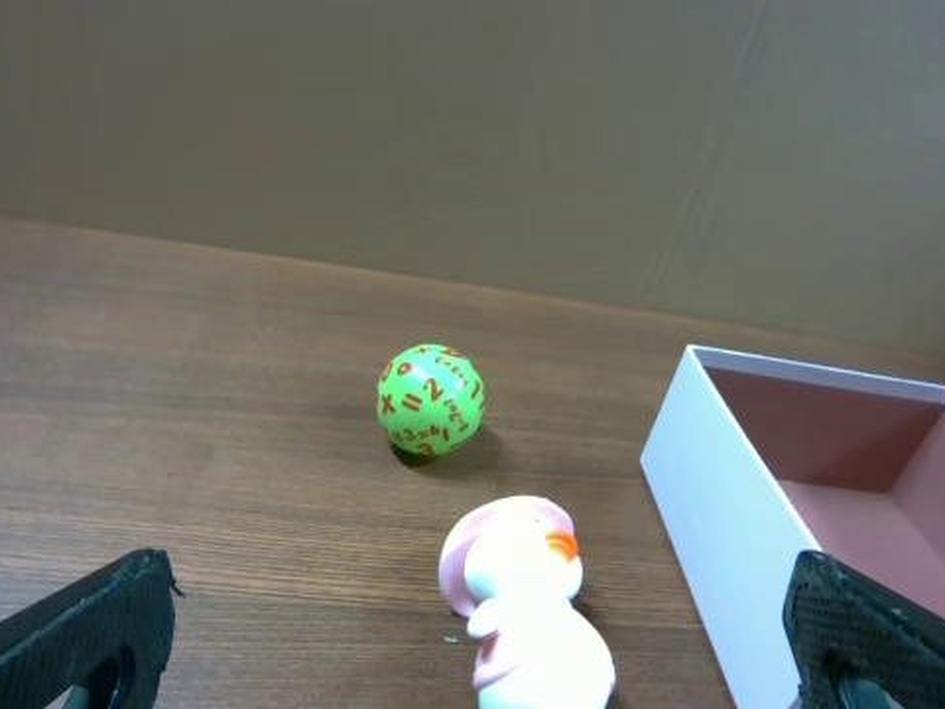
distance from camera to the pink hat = 29.6 cm.
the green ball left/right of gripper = Left.
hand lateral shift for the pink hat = Right: 1.9 cm.
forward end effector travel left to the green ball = 23.7 cm.
